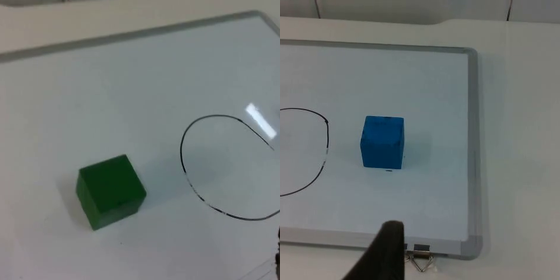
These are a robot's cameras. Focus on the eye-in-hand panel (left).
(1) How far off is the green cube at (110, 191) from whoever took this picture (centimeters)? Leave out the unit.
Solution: 33.3
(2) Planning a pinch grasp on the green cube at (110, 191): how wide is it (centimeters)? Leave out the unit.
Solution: 6.5
